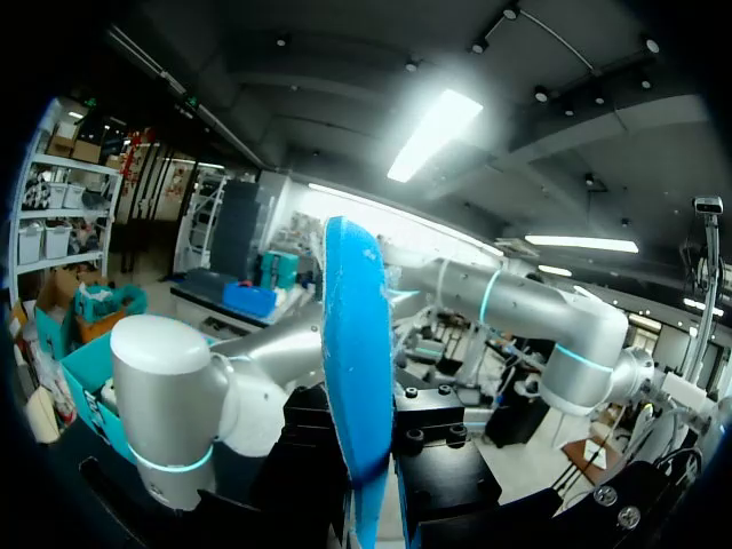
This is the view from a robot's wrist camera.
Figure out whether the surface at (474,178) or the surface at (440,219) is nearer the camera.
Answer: The surface at (474,178)
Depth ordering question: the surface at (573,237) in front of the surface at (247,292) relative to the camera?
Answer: No
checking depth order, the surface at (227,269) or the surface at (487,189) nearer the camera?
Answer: The surface at (227,269)
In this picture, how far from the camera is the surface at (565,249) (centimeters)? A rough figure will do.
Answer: About 361 cm
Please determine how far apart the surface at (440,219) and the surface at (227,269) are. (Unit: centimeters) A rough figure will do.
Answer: About 378 cm
